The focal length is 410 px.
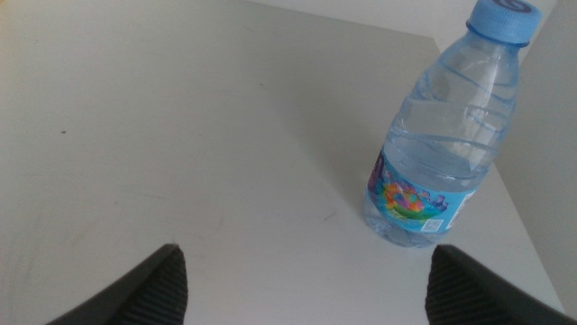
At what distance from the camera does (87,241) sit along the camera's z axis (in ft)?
0.821

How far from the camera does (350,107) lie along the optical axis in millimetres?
418

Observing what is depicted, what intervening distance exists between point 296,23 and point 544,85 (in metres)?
0.346

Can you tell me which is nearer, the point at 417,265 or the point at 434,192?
the point at 434,192

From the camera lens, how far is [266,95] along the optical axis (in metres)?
0.408

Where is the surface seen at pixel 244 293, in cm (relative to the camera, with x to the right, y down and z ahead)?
(-2.6, 7.9, 24.3)

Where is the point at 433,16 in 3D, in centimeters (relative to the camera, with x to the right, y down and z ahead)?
(20.8, -20.7, 58.9)

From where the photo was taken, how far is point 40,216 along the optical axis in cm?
25.7

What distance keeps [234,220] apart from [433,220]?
13.1cm

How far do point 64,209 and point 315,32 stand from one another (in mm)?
386

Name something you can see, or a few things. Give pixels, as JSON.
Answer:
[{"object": "small water bottle", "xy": [441, 135]}]

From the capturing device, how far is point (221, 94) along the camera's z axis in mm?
395

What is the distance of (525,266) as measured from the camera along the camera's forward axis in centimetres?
29.9

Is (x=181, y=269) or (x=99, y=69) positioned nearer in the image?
(x=181, y=269)

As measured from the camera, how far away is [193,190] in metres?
0.297

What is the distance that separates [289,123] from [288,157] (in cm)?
5.0

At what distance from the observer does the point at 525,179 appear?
56.6 cm
